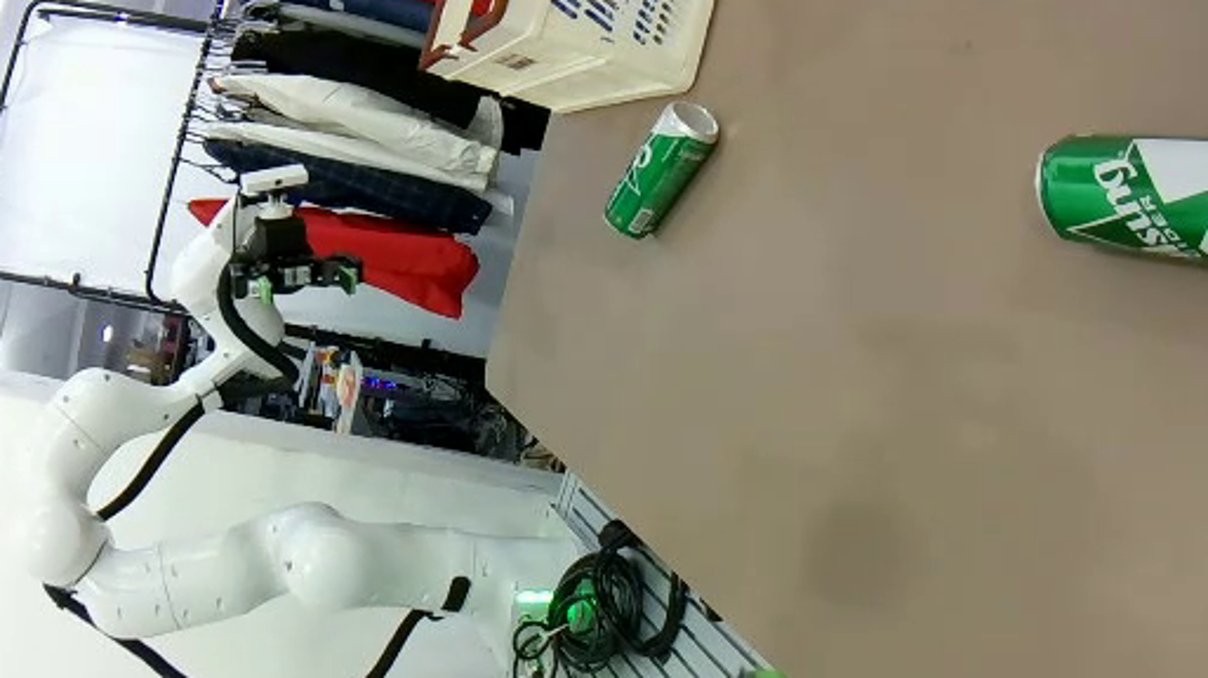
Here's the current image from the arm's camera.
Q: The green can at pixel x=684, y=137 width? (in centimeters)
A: About 5.2 cm.
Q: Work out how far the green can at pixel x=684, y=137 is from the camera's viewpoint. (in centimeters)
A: Approximately 68.7 cm.
